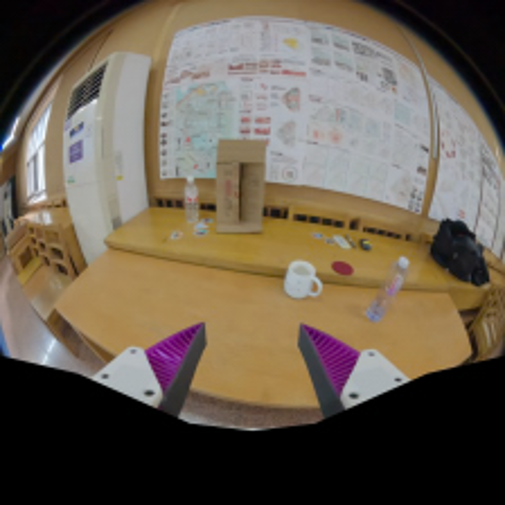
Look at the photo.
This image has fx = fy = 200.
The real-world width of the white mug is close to 10.6 centimetres.
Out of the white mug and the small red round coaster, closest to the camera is the white mug.
